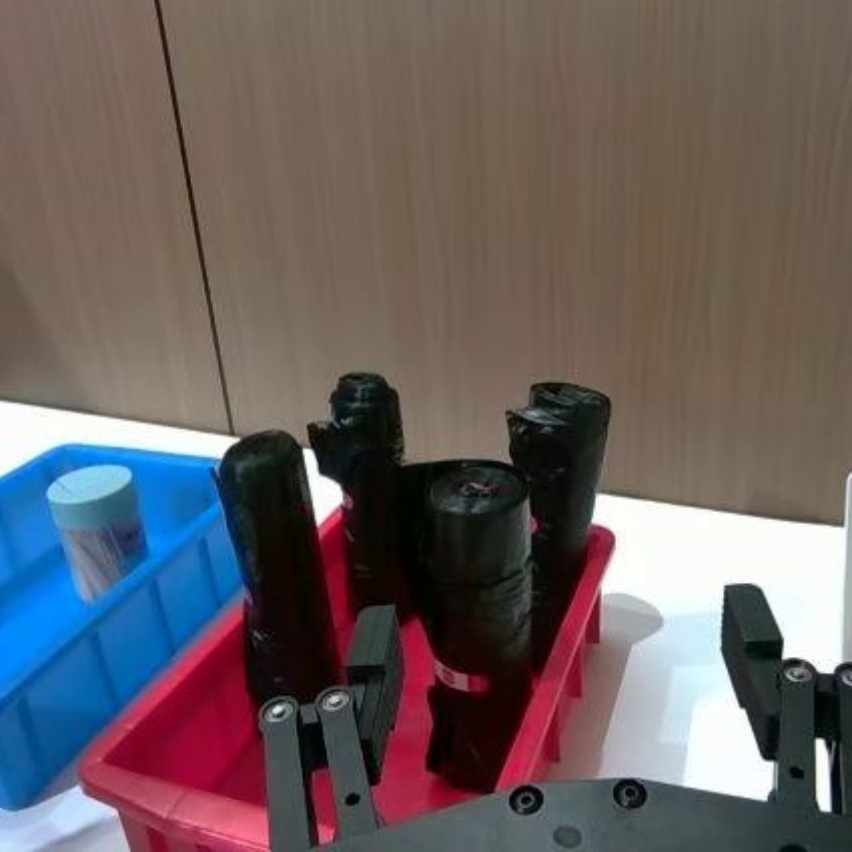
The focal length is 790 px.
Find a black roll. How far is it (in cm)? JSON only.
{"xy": [291, 652], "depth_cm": 38.9}
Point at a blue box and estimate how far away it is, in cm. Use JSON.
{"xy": [23, 670], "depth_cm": 36.6}
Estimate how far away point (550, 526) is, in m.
0.436
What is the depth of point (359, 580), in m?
0.481
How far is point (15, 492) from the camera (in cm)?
54.2
